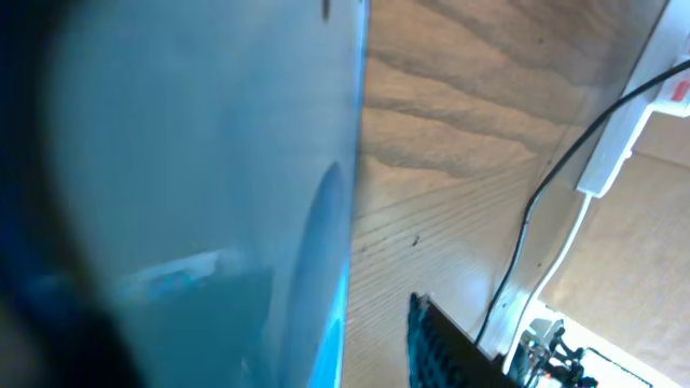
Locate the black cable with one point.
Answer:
[539,194]

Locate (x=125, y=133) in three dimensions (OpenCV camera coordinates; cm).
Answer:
(-3.5, -1.0, 5.4)

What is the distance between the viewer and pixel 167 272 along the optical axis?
0.225 ft

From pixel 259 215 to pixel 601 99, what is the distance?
0.32 meters

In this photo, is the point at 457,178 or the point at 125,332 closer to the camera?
the point at 125,332

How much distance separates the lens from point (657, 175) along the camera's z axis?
653mm

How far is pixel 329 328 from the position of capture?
0.400ft

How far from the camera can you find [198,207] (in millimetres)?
68

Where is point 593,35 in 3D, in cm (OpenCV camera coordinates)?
(14.2, -9.2, 20.0)

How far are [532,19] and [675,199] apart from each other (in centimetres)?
74.1

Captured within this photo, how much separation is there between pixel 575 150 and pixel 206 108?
0.32 metres

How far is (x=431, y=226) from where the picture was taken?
15.4 cm

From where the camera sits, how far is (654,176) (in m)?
0.66

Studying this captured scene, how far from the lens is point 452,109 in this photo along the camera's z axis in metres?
0.12

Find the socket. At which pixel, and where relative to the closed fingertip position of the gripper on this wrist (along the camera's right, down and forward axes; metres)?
(631, 124), offset (0.279, -0.103, 0.245)

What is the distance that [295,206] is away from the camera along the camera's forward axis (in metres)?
0.09

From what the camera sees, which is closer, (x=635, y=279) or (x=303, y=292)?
(x=303, y=292)

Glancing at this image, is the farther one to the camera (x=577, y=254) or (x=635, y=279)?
(x=577, y=254)

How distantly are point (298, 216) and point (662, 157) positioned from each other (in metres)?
0.82
